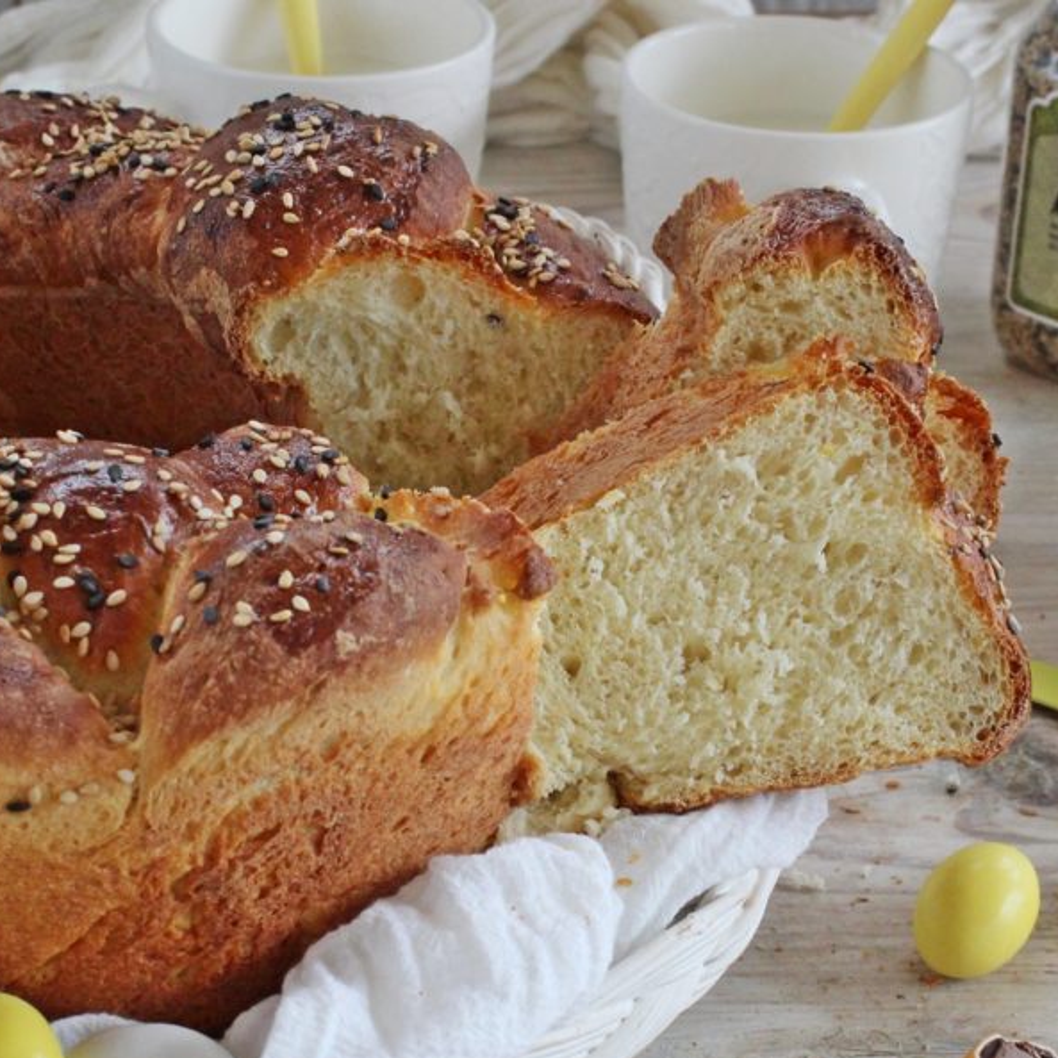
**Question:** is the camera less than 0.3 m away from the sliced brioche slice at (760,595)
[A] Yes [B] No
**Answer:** [B]

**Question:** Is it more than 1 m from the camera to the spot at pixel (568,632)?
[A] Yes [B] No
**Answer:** [B]

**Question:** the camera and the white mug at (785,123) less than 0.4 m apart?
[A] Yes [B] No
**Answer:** [B]

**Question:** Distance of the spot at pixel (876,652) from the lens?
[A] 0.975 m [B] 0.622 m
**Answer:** [B]

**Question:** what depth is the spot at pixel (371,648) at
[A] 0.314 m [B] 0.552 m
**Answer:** [B]

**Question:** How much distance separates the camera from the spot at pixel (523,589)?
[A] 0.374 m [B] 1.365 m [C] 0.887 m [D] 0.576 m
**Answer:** [D]

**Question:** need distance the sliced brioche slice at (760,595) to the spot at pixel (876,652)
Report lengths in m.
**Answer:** 0.026 m

